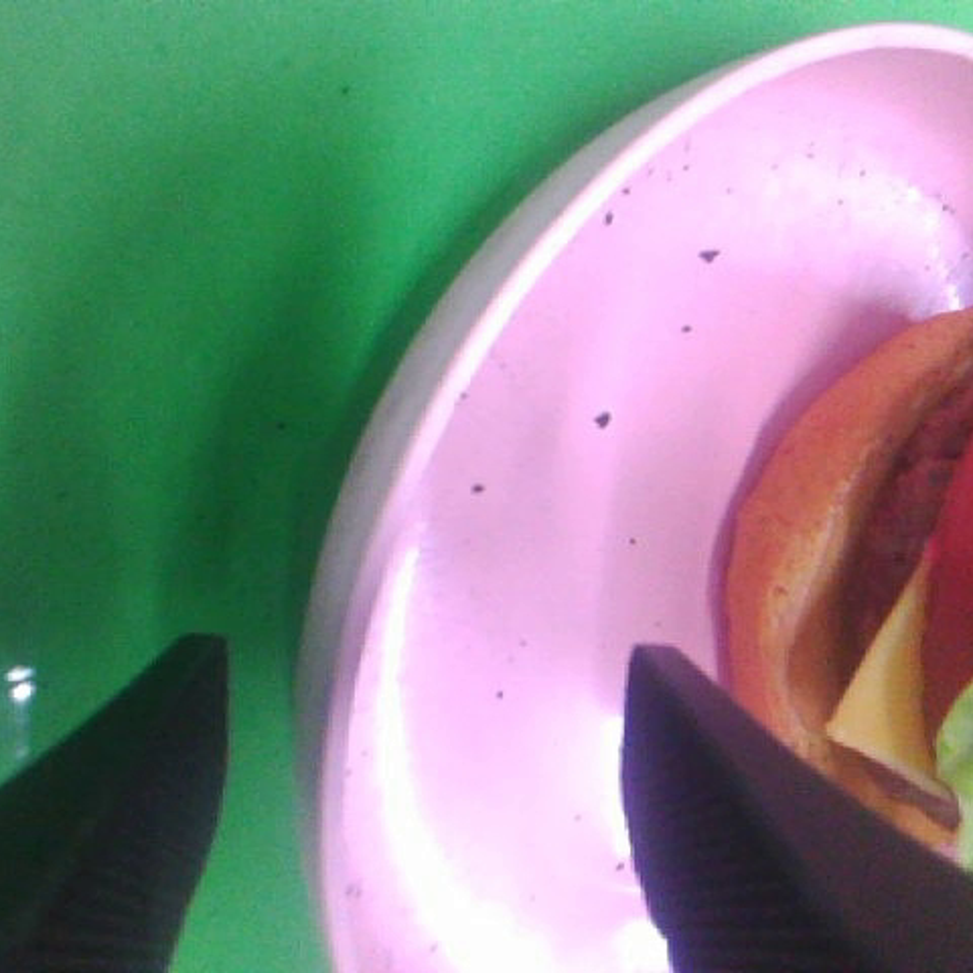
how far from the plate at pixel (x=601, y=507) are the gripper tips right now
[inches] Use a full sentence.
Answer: The plate at pixel (x=601, y=507) lies roughly 2.1 inches from the fingertips.
